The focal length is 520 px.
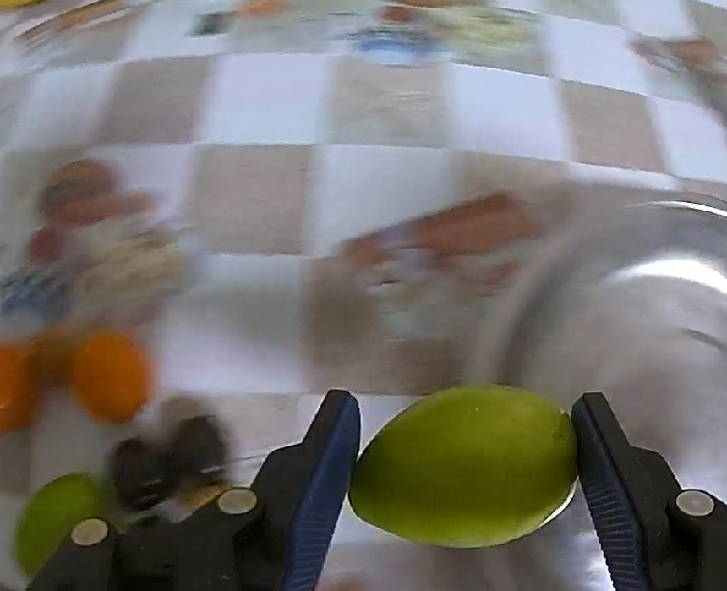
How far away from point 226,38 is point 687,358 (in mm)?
309

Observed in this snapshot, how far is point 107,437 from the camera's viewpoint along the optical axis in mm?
204

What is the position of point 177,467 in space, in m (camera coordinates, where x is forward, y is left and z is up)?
(0.185, 0.074, -0.066)

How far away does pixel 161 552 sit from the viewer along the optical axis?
74 mm

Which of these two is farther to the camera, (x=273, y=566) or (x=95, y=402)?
(x=95, y=402)

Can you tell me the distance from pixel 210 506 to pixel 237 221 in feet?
0.575

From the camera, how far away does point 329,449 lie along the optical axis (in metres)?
0.097

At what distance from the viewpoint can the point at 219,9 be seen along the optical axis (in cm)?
28.4

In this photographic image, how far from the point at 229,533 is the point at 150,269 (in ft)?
0.593

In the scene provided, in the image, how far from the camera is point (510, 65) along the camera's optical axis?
0.895ft

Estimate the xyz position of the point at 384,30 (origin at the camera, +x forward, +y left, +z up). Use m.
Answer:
(0.278, -0.007, 0.155)

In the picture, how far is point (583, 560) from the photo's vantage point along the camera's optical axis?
0.186 m

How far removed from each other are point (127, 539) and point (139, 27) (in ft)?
1.018

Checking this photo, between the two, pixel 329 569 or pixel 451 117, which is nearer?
pixel 329 569

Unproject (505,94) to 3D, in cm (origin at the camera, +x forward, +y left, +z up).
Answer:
(26.5, -7.7, 11.2)

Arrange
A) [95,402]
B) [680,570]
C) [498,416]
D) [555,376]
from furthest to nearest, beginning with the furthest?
[555,376]
[95,402]
[498,416]
[680,570]

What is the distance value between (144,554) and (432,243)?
187 mm

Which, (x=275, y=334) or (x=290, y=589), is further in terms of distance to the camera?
(x=275, y=334)

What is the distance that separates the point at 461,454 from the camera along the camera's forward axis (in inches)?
4.05

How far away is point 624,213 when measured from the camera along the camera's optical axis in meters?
0.207

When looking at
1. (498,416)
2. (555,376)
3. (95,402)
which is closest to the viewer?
(498,416)

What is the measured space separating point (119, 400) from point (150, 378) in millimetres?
18

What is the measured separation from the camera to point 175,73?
0.266m
